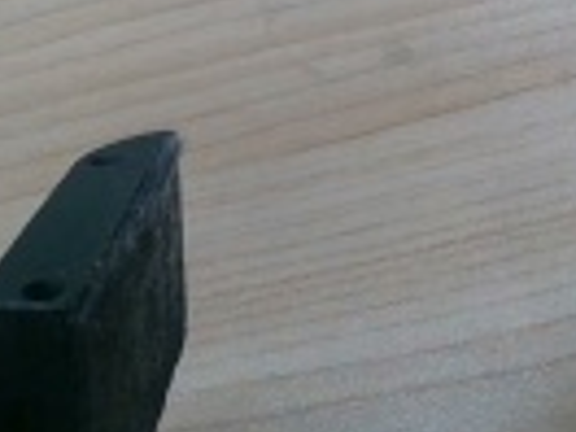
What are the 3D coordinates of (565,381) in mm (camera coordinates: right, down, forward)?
(40, 23, 135)

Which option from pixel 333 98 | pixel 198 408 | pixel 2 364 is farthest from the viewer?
pixel 333 98

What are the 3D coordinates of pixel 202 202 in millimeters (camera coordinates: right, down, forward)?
(-14, -2, 155)

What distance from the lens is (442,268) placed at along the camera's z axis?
0.146 meters

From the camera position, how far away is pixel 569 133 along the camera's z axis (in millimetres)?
159

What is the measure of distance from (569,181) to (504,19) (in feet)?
0.125

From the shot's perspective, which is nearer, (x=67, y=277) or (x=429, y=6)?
(x=67, y=277)

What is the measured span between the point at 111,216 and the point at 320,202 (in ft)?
0.238

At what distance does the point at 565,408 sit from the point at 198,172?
0.068 metres

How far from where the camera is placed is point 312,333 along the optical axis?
5.54 inches

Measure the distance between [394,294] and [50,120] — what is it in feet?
0.222

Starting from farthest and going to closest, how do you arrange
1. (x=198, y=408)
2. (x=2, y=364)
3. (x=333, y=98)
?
1. (x=333, y=98)
2. (x=198, y=408)
3. (x=2, y=364)

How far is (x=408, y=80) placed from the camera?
0.547 feet

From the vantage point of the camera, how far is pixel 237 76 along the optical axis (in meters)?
0.169

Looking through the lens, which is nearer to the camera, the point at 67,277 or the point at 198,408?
the point at 67,277

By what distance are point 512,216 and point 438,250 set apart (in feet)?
0.046

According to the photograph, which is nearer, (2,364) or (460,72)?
(2,364)

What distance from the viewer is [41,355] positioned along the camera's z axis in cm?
7.1

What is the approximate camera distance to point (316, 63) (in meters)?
0.170

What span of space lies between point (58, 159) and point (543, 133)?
3.23 inches

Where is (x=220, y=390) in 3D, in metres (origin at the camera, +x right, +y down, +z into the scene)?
(-0.009, 0.024, 0.137)

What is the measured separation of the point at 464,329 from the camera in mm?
140

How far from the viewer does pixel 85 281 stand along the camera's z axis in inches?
2.91
